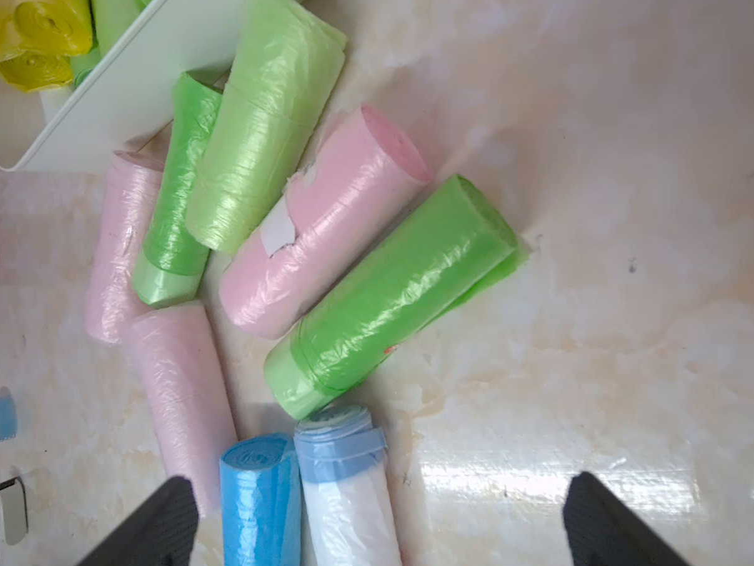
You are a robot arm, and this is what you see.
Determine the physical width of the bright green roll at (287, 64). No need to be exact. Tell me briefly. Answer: About 5 cm.
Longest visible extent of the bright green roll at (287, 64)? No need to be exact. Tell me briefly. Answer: Roughly 13 cm.
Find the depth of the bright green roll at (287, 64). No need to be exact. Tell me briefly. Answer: 22 cm.
